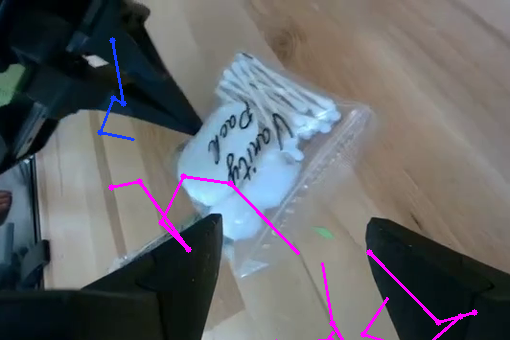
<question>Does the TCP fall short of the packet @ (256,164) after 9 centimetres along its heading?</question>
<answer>No</answer>
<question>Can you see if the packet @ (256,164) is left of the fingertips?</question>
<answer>Yes</answer>
